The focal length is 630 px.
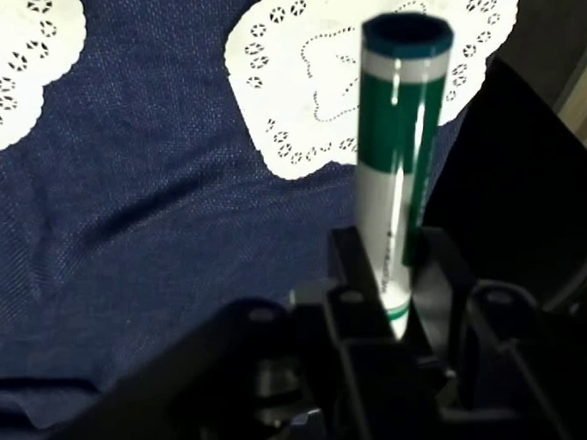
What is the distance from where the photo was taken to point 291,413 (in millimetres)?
125

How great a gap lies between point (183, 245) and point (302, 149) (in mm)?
162

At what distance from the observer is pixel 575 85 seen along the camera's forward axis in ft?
6.793

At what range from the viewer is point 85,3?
37.9 cm

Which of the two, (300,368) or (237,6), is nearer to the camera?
(300,368)

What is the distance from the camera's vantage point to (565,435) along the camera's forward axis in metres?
0.085

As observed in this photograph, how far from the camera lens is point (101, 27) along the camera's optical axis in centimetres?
39.5

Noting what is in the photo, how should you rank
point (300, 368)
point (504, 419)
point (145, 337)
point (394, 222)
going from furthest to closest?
point (145, 337) → point (394, 222) → point (300, 368) → point (504, 419)

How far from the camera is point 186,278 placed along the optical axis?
68.5 centimetres

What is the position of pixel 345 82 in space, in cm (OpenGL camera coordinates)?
(4.1, 11.1, -50.8)

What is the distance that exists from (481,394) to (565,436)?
3.4 cm

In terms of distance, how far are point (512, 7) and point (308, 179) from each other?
0.228 meters

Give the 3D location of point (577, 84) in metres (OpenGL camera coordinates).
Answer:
(0.922, 0.441, -2.073)

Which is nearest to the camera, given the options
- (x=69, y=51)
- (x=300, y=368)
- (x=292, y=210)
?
(x=300, y=368)

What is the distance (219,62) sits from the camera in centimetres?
44.9

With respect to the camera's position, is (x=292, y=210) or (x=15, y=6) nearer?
(x=15, y=6)

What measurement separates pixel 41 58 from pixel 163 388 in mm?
355

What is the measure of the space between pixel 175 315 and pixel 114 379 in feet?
0.472

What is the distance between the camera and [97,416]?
94mm

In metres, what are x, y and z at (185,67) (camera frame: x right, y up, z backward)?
(-0.077, 0.109, -0.444)

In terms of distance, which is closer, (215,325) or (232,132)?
(215,325)

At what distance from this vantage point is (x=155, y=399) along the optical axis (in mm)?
97

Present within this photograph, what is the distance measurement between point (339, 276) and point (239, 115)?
0.366 metres
